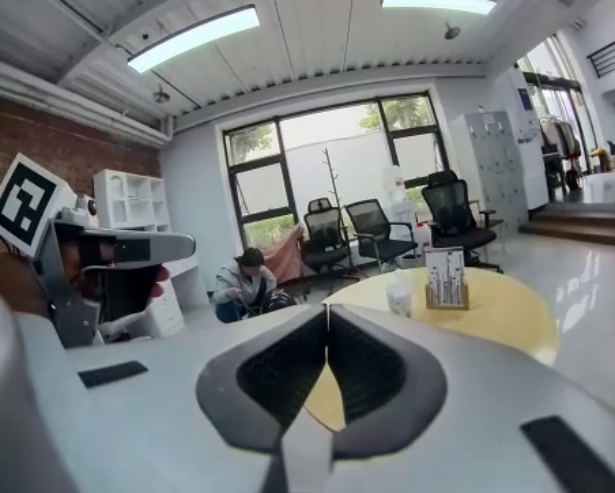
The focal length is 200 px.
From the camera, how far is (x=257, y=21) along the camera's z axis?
38.34 inches

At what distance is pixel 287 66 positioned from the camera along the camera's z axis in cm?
202.6

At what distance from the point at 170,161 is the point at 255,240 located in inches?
77.36

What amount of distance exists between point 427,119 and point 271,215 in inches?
123.06

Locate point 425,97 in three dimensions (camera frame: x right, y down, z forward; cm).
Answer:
(200.7, -248.6, 256.8)

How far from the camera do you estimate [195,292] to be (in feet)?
9.52

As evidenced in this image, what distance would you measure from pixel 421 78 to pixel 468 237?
8.719 feet

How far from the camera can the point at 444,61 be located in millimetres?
2003

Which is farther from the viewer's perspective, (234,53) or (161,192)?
(161,192)

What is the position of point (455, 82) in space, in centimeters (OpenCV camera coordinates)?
(243.1, -261.2, 217.8)

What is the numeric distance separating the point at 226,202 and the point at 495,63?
5021 mm

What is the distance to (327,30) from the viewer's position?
1454 mm

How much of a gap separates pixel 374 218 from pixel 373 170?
1.05 meters

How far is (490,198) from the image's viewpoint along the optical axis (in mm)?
2106

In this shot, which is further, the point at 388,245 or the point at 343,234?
the point at 343,234

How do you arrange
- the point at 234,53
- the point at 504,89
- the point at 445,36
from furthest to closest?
the point at 504,89
the point at 234,53
the point at 445,36

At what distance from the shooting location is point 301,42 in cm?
161.7

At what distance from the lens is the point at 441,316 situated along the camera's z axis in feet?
1.38

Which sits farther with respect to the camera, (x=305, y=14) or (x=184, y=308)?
(x=184, y=308)

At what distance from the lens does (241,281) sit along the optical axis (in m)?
1.94

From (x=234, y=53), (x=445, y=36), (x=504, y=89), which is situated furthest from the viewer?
(x=504, y=89)

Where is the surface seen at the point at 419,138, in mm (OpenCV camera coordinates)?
(1859, -1741, 2774)

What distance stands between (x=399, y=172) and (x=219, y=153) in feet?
8.84
